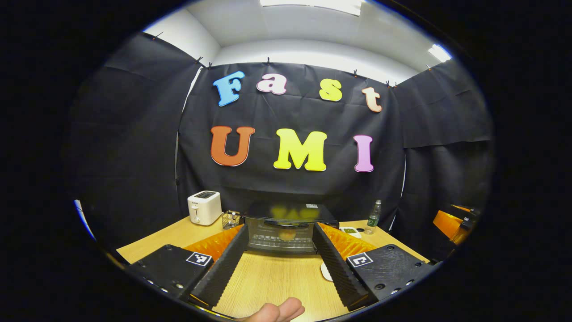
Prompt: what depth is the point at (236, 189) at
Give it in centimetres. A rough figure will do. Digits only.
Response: 80

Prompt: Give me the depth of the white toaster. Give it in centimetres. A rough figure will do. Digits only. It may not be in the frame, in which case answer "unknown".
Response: 51

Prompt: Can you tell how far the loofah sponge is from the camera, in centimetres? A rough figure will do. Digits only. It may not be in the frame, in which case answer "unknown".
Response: unknown

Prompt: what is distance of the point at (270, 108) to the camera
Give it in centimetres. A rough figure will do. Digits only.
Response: 82

